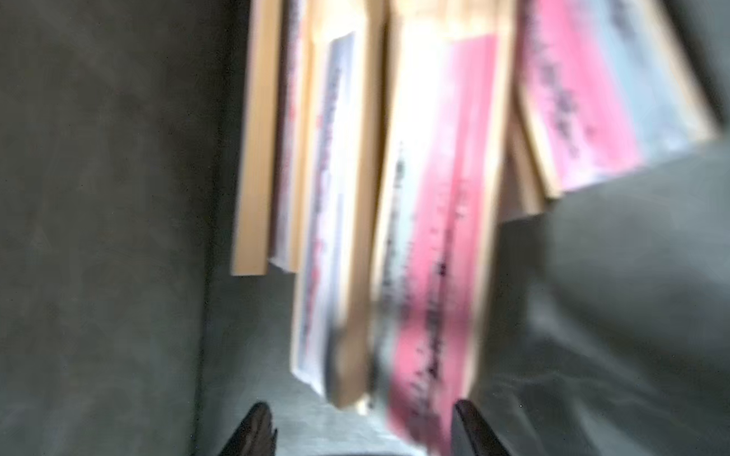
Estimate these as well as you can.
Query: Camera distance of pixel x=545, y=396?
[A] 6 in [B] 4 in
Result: [B]
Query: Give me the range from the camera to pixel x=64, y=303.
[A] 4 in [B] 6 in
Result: [A]
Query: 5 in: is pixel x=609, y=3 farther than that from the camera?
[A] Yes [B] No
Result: [B]
